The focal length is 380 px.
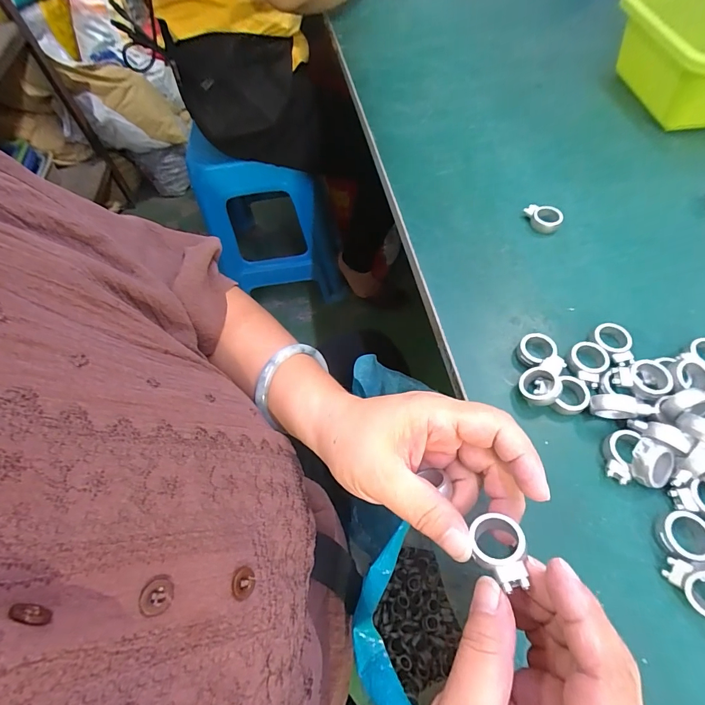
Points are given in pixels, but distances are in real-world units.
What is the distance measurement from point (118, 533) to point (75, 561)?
0.015 metres

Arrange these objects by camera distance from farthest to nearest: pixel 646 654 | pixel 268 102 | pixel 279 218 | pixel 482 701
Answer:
1. pixel 279 218
2. pixel 268 102
3. pixel 646 654
4. pixel 482 701

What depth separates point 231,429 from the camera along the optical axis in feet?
0.689

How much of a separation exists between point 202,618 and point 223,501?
0.047 meters

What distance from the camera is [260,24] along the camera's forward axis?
62.0cm

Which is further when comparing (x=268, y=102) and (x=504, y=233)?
(x=268, y=102)

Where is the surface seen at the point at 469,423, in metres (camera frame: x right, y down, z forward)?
(0.059, 0.036, 0.191)

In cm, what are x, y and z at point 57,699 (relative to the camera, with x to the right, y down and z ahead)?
(-9.6, 11.3, 12.3)

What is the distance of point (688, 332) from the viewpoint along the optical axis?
284 mm

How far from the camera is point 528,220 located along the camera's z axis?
353 mm

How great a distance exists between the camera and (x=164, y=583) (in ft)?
0.521

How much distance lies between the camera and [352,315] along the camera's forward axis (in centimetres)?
121.3

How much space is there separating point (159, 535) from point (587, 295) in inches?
13.38

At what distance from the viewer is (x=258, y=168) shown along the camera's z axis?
0.826m

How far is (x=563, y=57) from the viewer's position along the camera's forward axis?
520 mm

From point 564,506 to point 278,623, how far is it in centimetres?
17.9

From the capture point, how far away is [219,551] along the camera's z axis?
17.2 cm

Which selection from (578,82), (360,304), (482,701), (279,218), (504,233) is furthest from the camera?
(279,218)

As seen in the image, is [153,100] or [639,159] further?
[153,100]

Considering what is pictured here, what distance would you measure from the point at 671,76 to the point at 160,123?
139.8 centimetres

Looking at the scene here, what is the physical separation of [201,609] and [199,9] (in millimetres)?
783

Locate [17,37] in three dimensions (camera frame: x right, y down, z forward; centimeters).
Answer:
(-87.6, -82.5, 98.4)

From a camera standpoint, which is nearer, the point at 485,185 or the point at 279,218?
the point at 485,185
